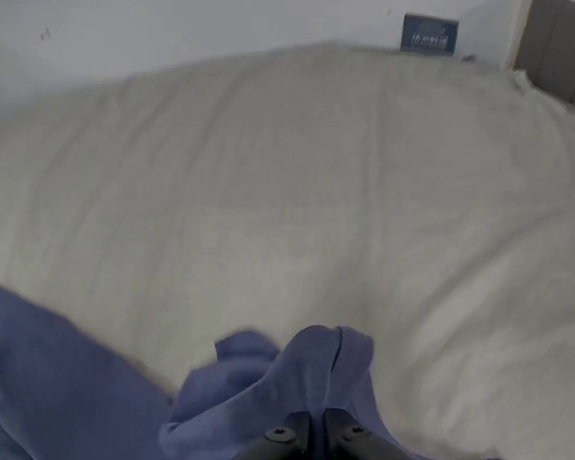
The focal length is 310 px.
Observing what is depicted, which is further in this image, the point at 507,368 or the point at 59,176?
the point at 59,176

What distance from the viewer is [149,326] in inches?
10.36

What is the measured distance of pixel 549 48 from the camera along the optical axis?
1.776 feet

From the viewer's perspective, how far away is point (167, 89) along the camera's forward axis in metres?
0.689

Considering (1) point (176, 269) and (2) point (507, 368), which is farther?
(1) point (176, 269)

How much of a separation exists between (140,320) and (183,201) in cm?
15.6

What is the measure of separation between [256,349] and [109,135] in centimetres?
53.9

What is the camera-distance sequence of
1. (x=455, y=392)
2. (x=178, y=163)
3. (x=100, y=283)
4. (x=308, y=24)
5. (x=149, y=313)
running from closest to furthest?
1. (x=455, y=392)
2. (x=149, y=313)
3. (x=100, y=283)
4. (x=178, y=163)
5. (x=308, y=24)

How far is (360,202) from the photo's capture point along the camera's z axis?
339 mm

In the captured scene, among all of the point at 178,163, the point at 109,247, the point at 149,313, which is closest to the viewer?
the point at 149,313

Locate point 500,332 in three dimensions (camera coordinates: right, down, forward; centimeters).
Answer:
(18.8, 8.5, 22.0)

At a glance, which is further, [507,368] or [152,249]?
[152,249]

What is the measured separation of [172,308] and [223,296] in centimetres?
5.1

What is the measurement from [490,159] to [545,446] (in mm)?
371

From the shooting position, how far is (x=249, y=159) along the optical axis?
415mm

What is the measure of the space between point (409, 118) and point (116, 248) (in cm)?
46.4

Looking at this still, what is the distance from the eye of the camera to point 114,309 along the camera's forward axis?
0.277 m

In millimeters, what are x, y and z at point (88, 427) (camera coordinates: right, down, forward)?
(-174, 154, 191)

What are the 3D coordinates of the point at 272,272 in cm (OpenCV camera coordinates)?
(-1.5, 4.0, 28.9)

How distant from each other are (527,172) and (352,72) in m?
0.435

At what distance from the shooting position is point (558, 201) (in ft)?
1.022

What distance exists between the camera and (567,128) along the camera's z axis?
44.2cm

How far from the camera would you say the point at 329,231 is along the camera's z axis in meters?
0.315
